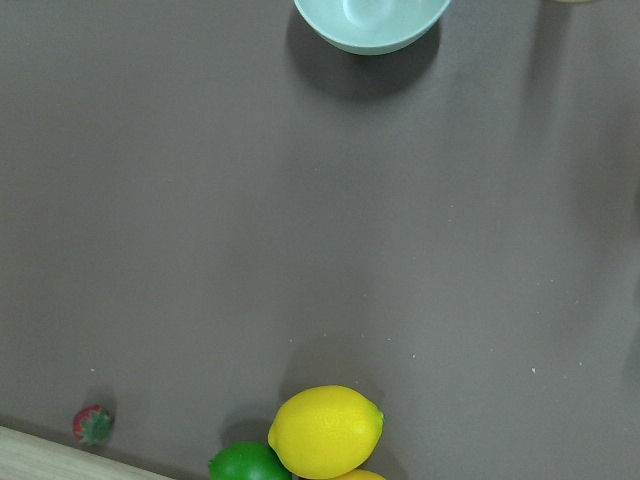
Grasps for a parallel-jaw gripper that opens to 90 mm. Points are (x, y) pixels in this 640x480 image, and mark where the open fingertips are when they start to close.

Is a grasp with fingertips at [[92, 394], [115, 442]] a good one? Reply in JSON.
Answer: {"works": true}

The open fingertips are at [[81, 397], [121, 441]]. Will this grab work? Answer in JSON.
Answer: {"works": true}

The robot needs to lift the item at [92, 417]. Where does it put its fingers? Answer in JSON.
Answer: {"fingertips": [[88, 393], [115, 446]]}

